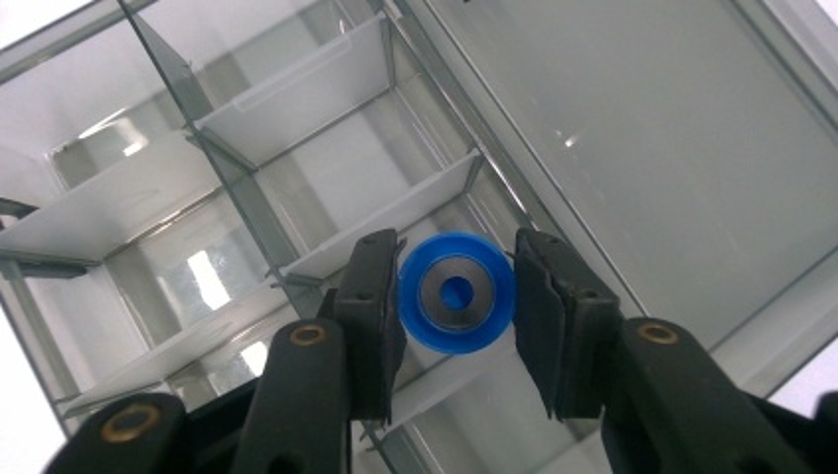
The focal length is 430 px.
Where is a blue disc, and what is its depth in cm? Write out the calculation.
Position in the image: (443, 295)
Endpoints: (457, 234), (457, 352)
Apparent size = 352 - 234 = 118 px
Physical size ≈ 2.6 cm
Depth = focal length × physical size / apparent size = 430 × 2.6 / 118 = 9.5 cm
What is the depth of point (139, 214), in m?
0.140
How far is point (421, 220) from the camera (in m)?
0.153
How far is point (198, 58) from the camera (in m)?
0.164
